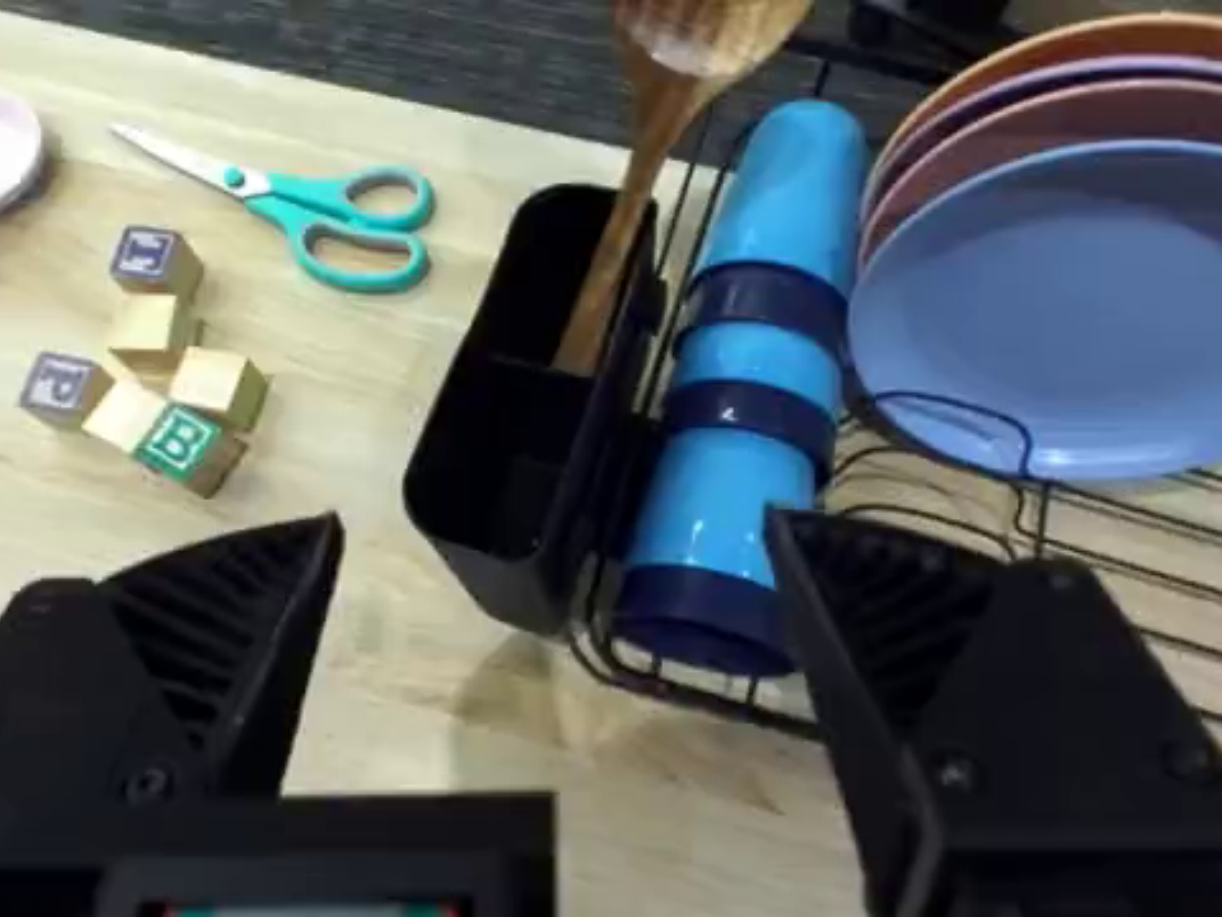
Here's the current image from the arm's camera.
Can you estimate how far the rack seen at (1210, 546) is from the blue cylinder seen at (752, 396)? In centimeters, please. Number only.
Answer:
24.5
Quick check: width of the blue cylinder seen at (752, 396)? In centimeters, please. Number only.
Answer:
6.5
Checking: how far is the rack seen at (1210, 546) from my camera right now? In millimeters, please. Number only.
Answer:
429
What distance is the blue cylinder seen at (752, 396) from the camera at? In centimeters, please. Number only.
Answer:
36.3
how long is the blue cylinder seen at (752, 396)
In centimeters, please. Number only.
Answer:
26.0
